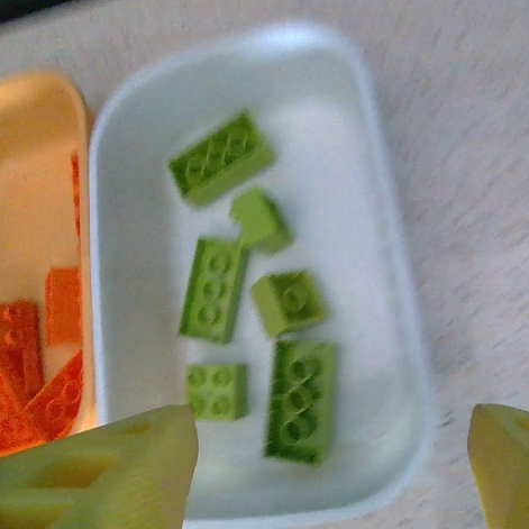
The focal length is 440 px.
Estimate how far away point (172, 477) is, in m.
0.08
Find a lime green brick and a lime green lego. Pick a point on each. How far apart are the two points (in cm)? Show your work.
Lime green brick: at (264, 230), depth: about 24.7 cm
Lime green lego: at (235, 153), depth: about 27.5 cm
Offset across the image: about 5.5 cm
Depth offset = 27.5 - 24.7 = 2.8 cm
Distance = sqrt(offset across the image^2 + depth offset^2) = sqrt(5.5^2 + 2.8^2) = 6.2 cm
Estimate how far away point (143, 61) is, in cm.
33.5
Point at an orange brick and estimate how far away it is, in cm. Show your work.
Position in the image: (62, 281)
Edge pixels: (62, 268), (64, 342)
Size in pixels = sqrt((64 - 62)^2 + (342 - 268)^2) = 74 px
Actual size: about 4.8 cm
Distance from the camera = focal length * actual size / size in pixels = 440 * 4.8 / 74 = 28.5 cm
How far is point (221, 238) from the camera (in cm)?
28.7
